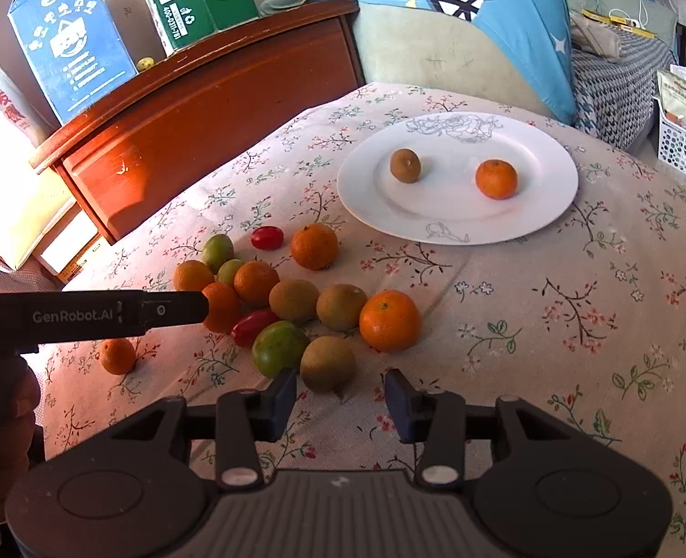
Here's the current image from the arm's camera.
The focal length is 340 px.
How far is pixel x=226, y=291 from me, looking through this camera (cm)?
21.1 centimeters
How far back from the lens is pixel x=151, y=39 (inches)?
15.0 inches
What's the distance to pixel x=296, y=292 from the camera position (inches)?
7.8 inches
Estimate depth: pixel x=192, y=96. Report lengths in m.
0.355 meters
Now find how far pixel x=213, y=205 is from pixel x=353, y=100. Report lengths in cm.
25.7 centimeters
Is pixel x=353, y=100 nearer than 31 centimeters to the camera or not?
nope
